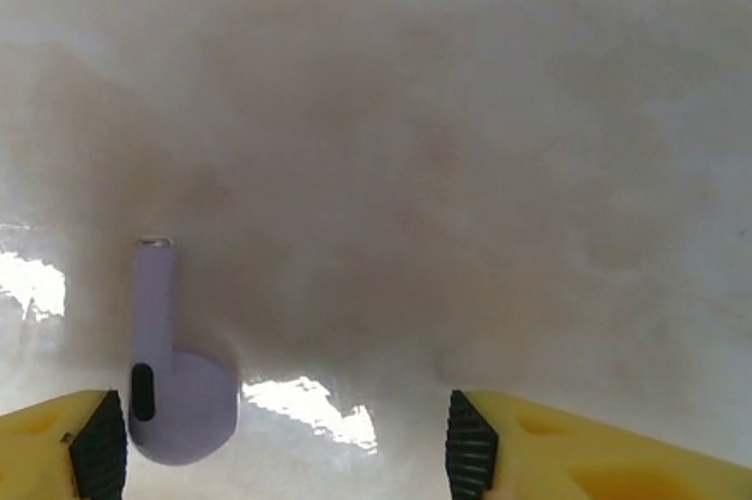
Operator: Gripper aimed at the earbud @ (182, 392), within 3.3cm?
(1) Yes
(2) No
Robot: (1)
